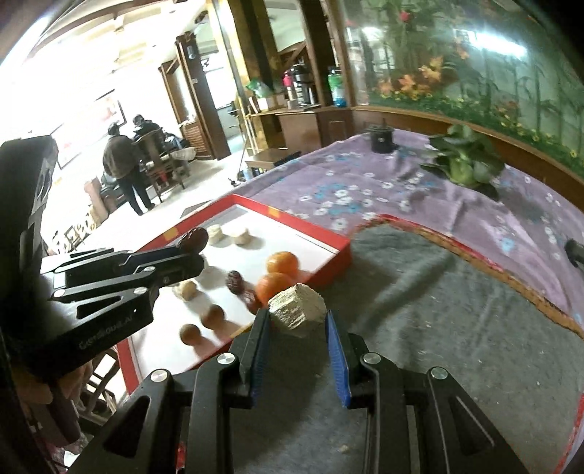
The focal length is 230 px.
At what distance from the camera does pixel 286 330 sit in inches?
4.40

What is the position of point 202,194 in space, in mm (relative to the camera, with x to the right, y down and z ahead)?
(-1106, -775, 2454)

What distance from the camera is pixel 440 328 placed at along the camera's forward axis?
0.550 ft

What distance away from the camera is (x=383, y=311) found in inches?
7.61

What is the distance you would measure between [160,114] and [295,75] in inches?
144.69

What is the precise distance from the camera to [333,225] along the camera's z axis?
30.9cm

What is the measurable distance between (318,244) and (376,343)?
0.450 ft

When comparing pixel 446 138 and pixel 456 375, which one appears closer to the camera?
pixel 456 375

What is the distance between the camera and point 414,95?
35.56 inches

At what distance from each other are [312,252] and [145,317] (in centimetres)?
20.4

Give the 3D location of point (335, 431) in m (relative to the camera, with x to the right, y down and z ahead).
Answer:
(0.030, 0.128, 0.129)

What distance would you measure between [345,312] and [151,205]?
10.669 feet

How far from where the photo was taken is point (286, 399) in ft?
0.506

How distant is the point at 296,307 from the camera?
11.4 centimetres

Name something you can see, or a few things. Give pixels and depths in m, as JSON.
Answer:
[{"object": "mat", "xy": [437, 321], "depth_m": 0.173}, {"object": "oranges", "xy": [278, 267], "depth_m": 0.220}]

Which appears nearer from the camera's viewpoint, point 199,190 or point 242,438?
point 242,438

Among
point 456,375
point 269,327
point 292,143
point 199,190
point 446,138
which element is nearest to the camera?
point 269,327

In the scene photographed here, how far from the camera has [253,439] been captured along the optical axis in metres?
0.133
